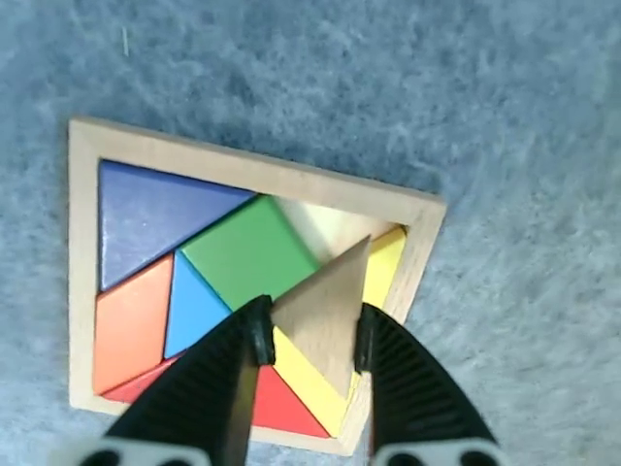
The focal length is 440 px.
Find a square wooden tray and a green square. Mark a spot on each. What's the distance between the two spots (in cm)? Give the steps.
Square wooden tray: at (82, 242), depth ≈ 14.8 cm
Green square: at (247, 253), depth ≈ 14.7 cm
Difference across the image ≈ 5.5 cm
Depth difference = 14.8 - 14.7 = 0.1 cm
Total distance = √(difference across the image² + depth difference²) = √(5.5² + 0.1²) = 5.5 cm
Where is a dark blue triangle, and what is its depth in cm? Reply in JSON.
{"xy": [145, 217], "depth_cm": 14.3}
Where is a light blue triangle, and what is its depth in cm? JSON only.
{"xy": [193, 305], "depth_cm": 15.6}
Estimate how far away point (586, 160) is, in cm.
14.4
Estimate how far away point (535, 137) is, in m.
0.141
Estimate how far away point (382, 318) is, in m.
0.115
